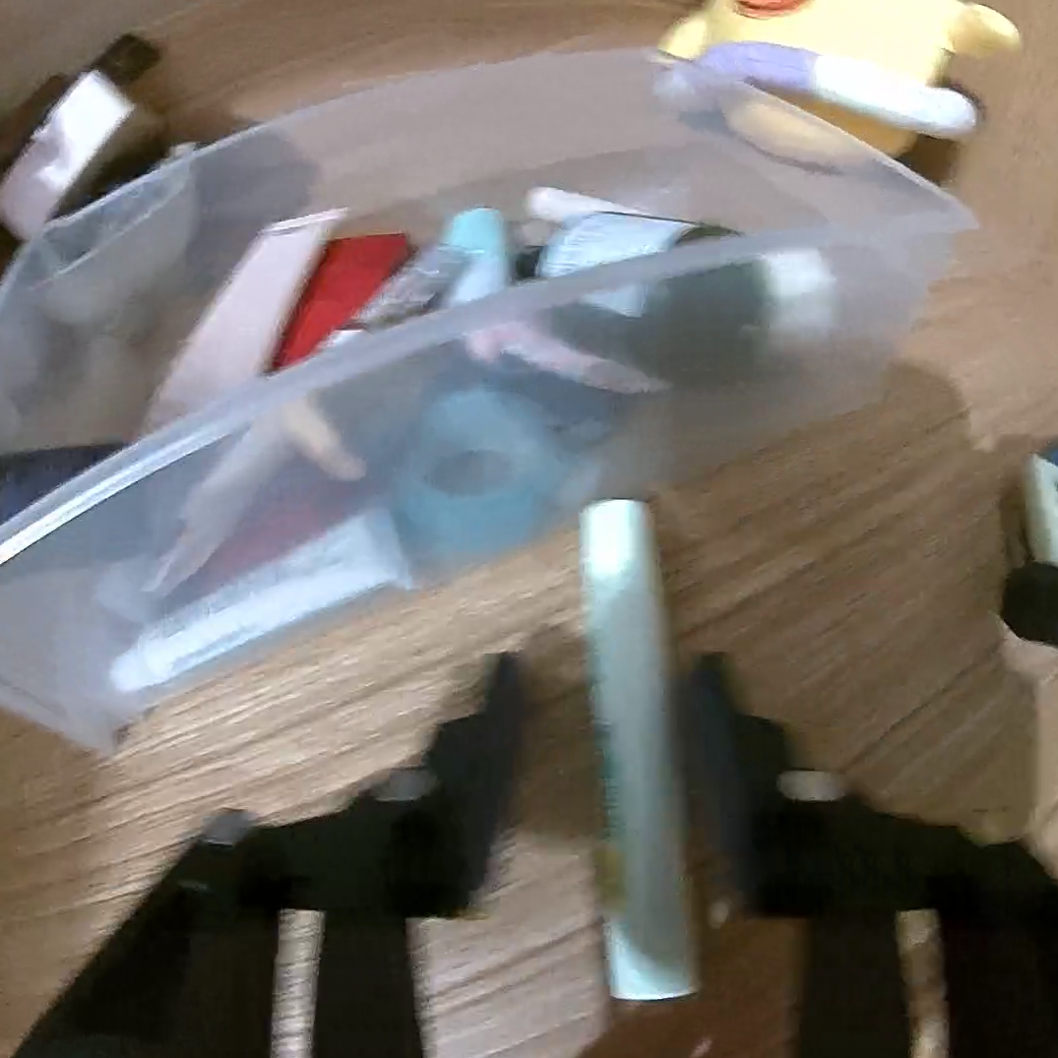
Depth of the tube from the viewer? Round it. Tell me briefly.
Depth: 11 centimetres.
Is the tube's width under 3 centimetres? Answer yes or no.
yes
